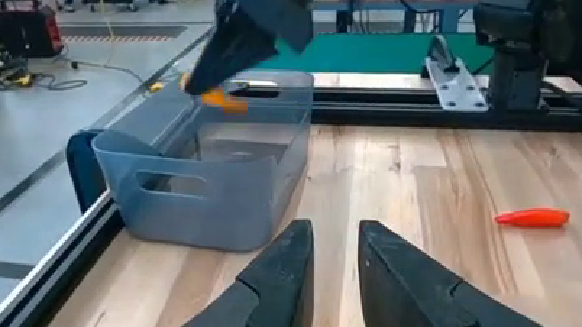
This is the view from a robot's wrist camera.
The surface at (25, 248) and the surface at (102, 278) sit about 1695 mm from each other.
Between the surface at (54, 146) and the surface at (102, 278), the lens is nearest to the surface at (102, 278).
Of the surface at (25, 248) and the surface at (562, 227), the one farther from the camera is the surface at (25, 248).
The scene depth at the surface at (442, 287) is 72 mm.
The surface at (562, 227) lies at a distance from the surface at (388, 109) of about 228 mm.
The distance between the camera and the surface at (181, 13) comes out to 5114 mm.
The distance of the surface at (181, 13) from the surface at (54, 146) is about 3011 mm.
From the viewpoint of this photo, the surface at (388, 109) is 534 mm away.
